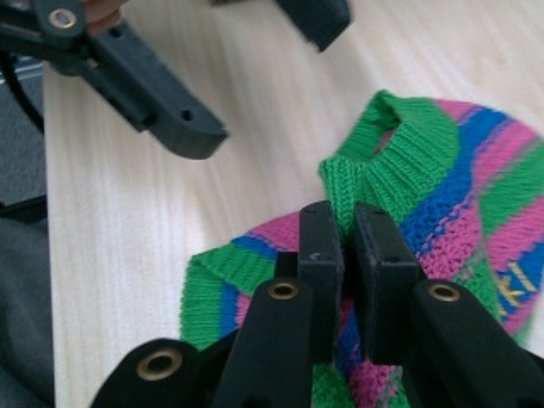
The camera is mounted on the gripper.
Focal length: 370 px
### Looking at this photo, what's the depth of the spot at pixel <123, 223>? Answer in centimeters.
18.6 cm.

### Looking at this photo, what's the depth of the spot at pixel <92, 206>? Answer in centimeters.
19.1 cm.

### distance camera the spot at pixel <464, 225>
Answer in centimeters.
11.9 cm.

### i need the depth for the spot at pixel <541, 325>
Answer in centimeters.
14.6 cm.

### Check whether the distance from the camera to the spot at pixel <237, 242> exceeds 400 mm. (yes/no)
No.

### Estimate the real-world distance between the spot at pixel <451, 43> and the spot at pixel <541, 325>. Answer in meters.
0.162 m.

